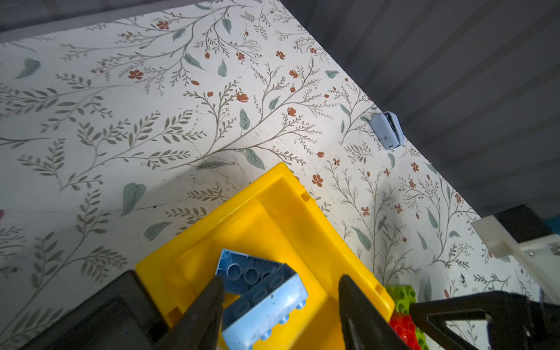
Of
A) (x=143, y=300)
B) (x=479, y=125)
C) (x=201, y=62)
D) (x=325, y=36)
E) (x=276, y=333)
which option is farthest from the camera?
(x=325, y=36)

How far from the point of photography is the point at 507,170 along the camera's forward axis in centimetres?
32.7

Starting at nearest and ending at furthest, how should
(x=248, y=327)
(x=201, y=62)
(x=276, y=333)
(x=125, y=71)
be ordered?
(x=248, y=327), (x=276, y=333), (x=125, y=71), (x=201, y=62)

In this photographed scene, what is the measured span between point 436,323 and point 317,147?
0.712ft

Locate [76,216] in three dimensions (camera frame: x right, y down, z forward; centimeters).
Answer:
(-17.7, 3.4, 17.1)

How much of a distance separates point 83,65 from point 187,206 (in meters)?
0.190

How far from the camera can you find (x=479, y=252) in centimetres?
31.6

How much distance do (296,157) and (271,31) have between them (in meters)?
0.230

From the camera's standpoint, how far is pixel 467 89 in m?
0.305

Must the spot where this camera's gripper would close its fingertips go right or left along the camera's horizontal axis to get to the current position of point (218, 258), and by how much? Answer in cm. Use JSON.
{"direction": "left", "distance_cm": 6.0}

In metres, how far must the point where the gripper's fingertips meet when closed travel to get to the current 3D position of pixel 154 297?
0.072

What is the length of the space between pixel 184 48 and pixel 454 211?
0.485 m

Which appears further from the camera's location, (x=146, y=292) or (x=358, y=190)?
(x=358, y=190)

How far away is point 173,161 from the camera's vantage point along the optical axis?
213 millimetres

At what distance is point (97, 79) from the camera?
218 mm

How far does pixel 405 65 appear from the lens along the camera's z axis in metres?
0.338

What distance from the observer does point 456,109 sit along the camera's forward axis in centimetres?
32.7

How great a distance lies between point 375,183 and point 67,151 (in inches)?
14.33

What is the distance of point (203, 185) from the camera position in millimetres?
215

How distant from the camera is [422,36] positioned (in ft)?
0.993

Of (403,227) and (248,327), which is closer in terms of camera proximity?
(248,327)

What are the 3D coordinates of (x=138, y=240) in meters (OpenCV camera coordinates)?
(-0.129, 0.056, 0.179)

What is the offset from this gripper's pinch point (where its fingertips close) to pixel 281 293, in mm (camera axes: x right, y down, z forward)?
(1, 31, 48)

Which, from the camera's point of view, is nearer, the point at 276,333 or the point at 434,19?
the point at 276,333

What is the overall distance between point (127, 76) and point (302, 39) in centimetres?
28.7

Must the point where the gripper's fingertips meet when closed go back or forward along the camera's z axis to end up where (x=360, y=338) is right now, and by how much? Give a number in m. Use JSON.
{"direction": "back", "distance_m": 0.025}

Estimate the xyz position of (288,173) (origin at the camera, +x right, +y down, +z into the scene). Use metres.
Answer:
(0.008, -0.001, 0.164)
